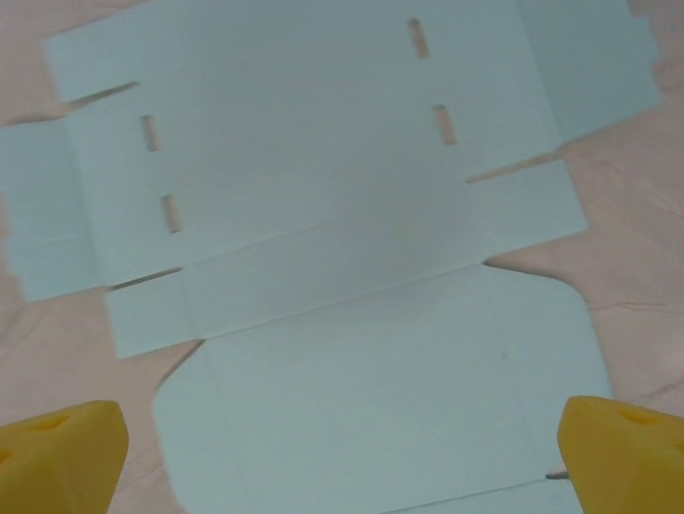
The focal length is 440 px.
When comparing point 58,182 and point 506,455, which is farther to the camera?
point 58,182

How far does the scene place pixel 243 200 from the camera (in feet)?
0.72

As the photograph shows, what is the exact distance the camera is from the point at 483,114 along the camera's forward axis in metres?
0.20

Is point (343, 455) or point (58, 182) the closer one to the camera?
point (343, 455)

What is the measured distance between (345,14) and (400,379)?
0.18 metres

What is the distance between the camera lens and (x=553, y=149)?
199mm

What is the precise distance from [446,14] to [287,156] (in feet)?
0.33

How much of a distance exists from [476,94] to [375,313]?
0.373 feet

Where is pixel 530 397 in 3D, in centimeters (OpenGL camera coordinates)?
(8.6, -6.4, -19.8)

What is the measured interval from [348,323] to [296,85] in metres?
0.12

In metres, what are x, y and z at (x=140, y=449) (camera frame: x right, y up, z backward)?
(-0.105, -0.100, -0.223)

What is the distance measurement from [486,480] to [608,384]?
70mm

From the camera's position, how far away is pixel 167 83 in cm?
22.5

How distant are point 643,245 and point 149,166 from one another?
0.24m

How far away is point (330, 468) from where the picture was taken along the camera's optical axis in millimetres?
207

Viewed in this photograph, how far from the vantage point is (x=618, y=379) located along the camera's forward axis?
0.19 m

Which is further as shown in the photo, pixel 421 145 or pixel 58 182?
pixel 58 182

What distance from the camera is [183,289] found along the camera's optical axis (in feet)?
0.73

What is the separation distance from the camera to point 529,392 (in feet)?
0.65

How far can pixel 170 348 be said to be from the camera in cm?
22.2

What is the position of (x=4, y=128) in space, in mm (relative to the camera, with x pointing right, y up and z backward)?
(-189, 72, -238)
